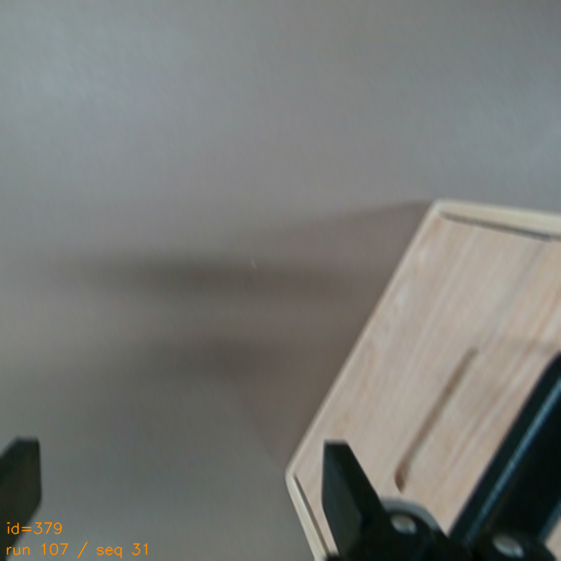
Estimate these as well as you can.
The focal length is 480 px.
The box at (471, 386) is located 26.4 centimeters from the end effector's fingertips.
